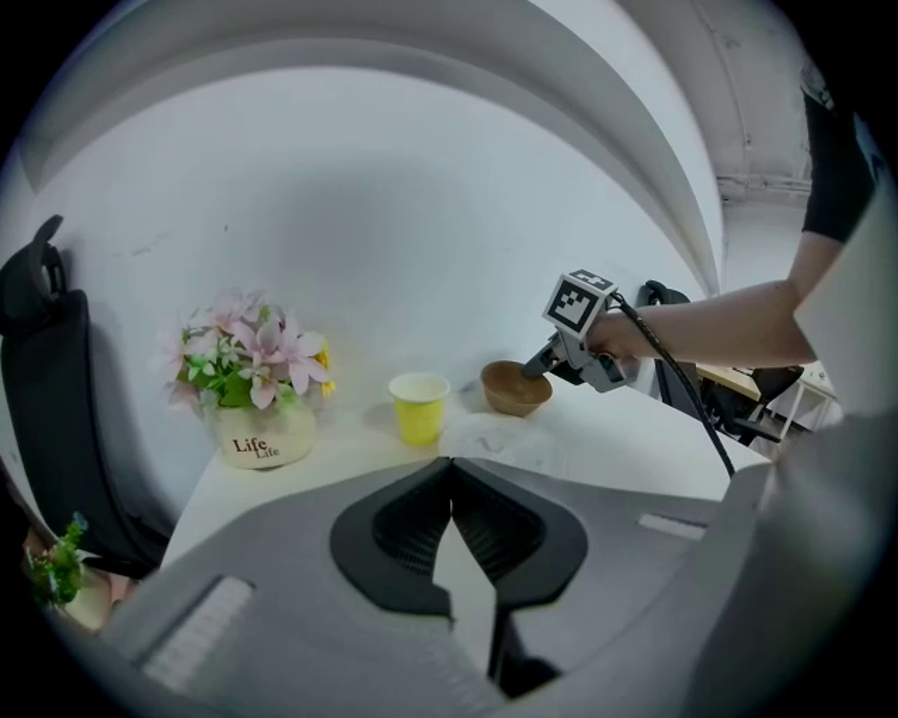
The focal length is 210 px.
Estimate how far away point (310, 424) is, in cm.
23.7
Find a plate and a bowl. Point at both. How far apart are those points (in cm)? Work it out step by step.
Plate: at (491, 446), depth ~ 25.6 cm
Bowl: at (512, 387), depth ~ 37.1 cm
Offset across the image ~ 8.5 cm
Depth offset = 37.1 - 25.6 = 11.5 cm
Straight-line distance = sqrt(offset across the image**2 + depth offset**2) = sqrt(8.5**2 + 11.5**2) = 14.3 cm
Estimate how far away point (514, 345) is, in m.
0.428
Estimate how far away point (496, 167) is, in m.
0.295
